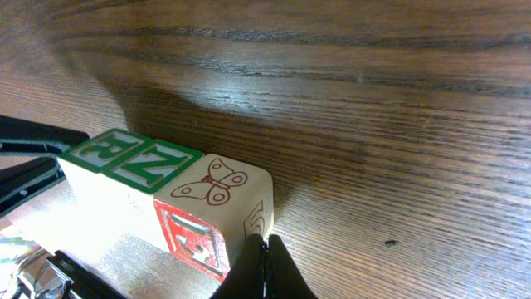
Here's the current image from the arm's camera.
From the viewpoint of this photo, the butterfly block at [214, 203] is 0.086 metres away.
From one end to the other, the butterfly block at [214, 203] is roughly 0.046 metres.
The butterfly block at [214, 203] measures 0.033 metres across.
